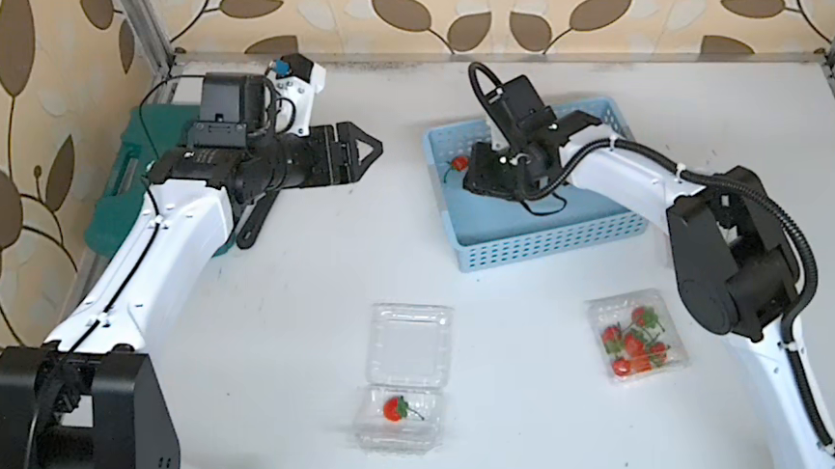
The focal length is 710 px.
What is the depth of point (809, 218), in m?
1.031
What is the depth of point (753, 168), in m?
1.092
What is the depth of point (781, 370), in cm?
63.1
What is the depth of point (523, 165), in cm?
80.3
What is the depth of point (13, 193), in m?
0.887
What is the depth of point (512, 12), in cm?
120.8
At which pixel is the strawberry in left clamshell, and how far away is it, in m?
(396, 408), 0.841 m
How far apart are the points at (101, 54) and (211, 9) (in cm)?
18.7
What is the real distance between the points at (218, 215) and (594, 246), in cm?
56.7
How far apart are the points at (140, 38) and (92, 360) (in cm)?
88.4
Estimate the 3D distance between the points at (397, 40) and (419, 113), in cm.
13.4
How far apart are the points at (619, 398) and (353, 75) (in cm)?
66.9
